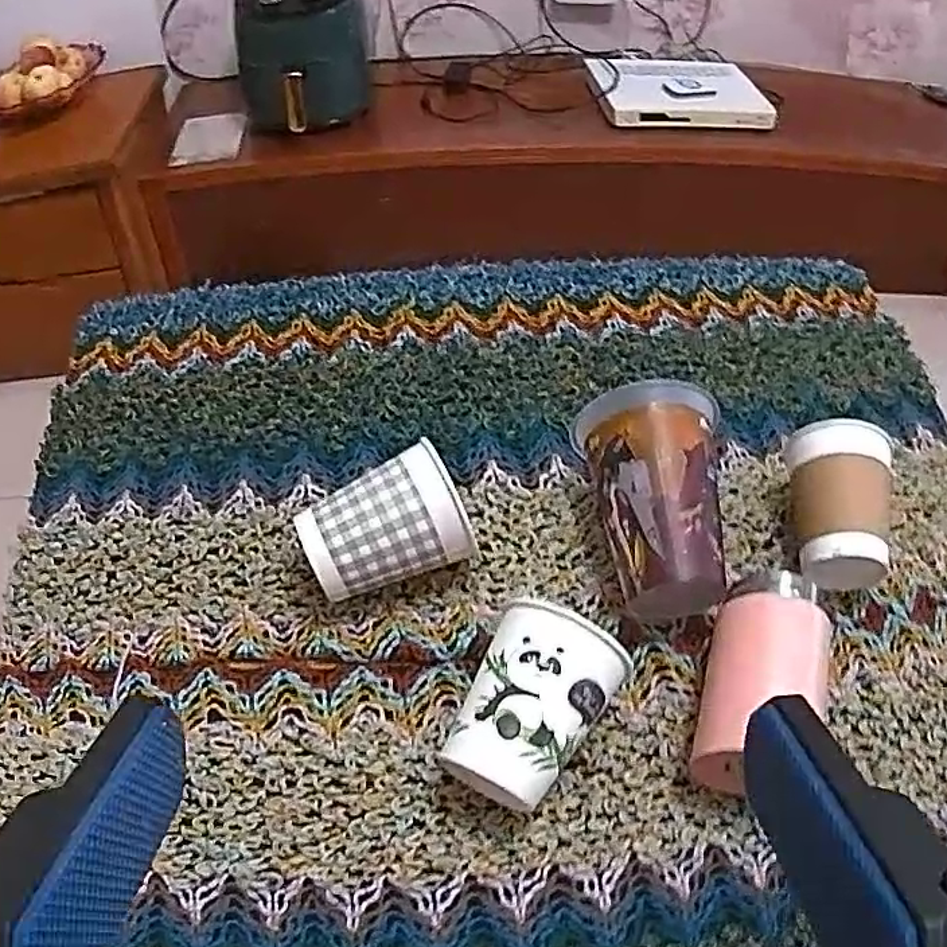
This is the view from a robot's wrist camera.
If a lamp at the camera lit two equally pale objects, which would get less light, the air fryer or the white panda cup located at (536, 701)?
The air fryer

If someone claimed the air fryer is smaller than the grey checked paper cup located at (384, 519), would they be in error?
Yes

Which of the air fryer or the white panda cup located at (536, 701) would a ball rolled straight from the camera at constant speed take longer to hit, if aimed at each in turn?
The air fryer

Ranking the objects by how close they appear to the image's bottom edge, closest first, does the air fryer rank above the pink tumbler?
No

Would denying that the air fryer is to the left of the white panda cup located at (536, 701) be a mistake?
Yes

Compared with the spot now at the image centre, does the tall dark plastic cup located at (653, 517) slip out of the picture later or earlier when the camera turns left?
Earlier

